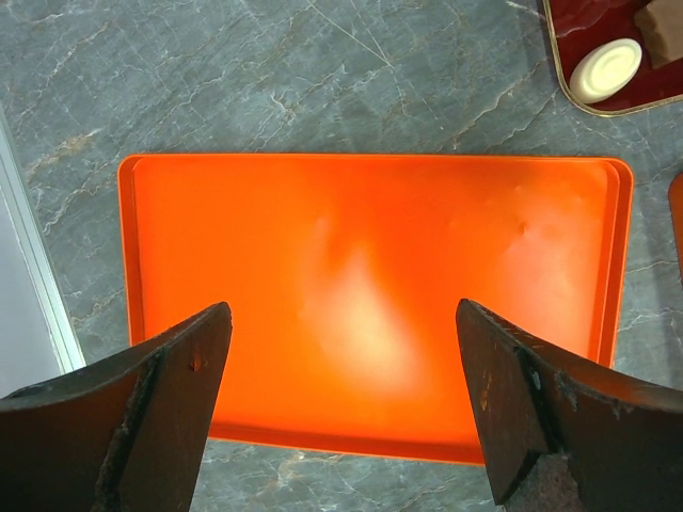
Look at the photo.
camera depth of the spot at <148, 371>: 3.5 inches
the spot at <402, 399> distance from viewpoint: 11.4 inches
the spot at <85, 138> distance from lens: 11.5 inches
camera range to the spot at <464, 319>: 5.4 inches
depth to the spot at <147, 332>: 12.2 inches
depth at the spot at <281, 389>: 11.9 inches
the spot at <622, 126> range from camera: 9.7 inches
